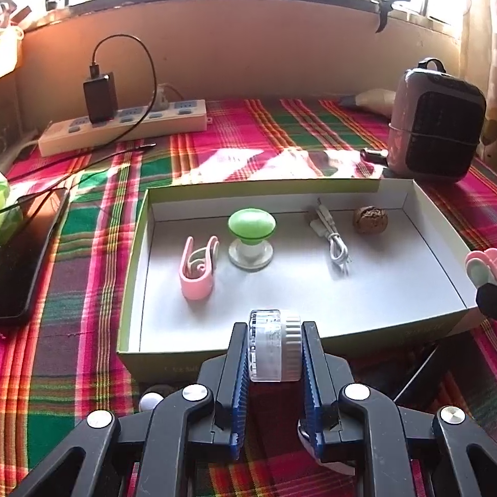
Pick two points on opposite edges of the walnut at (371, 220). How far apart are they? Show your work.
True size: about 3.0 cm
Endpoints: (352, 220), (388, 220)
Size in the image = 388 - 352 = 36 px
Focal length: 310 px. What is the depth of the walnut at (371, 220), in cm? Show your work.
Depth = focal length * true size / size in the image = 310 * 3.0 / 36 = 25.8 cm
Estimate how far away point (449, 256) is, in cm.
23.1
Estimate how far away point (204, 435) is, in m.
0.07
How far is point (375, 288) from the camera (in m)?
0.22
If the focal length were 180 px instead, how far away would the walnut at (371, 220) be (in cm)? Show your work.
Depth = focal length * true size / size in the image = 180 * 3.0 / 36 = 15.0 cm
